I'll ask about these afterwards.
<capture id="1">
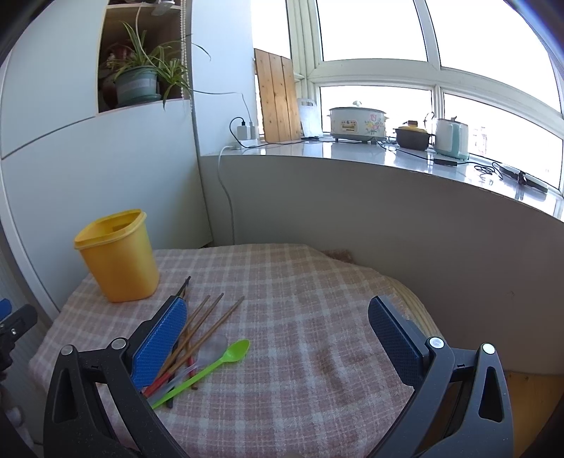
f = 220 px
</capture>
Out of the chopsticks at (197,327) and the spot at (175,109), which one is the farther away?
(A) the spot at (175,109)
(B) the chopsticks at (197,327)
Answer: A
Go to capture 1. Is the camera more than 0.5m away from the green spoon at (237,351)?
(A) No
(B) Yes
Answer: A
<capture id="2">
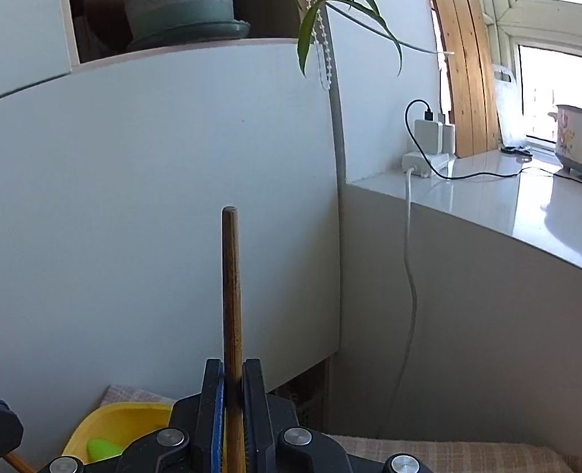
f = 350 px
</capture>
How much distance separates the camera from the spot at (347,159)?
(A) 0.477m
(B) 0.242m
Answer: A
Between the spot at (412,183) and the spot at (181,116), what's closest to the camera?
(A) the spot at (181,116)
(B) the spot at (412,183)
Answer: A
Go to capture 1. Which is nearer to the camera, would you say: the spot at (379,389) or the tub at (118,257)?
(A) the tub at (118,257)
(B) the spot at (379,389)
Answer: B
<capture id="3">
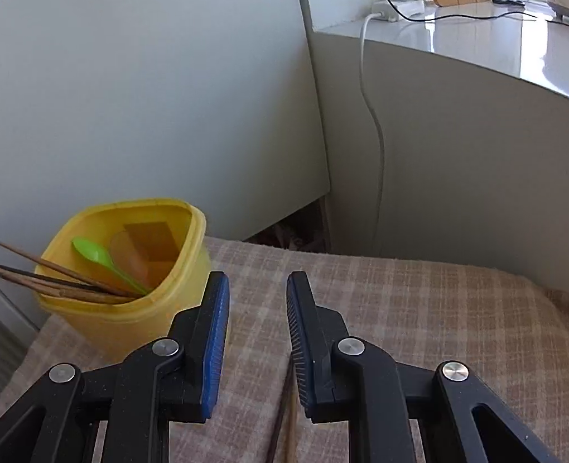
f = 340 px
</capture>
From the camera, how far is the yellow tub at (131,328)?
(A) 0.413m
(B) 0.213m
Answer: B
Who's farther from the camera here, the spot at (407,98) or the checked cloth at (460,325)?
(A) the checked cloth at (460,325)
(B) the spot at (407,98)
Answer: B
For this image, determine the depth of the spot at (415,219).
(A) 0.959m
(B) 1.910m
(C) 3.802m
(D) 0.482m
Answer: D
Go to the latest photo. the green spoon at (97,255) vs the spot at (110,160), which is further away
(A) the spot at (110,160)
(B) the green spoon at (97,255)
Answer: A
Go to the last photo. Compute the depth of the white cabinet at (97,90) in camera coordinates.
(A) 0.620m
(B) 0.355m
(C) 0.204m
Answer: B
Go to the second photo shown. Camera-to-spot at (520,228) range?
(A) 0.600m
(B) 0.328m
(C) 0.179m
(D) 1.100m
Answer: B
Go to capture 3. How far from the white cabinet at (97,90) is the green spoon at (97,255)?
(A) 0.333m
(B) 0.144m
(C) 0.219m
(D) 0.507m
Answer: C
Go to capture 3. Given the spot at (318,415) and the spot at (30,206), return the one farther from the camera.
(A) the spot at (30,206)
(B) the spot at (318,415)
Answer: A
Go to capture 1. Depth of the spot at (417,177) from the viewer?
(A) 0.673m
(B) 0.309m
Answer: B
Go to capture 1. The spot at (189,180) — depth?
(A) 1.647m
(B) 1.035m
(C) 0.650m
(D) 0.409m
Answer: C
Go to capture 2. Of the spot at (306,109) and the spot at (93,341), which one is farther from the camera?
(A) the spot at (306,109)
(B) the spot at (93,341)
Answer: A
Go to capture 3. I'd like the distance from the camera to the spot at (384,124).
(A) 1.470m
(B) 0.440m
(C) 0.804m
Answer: B
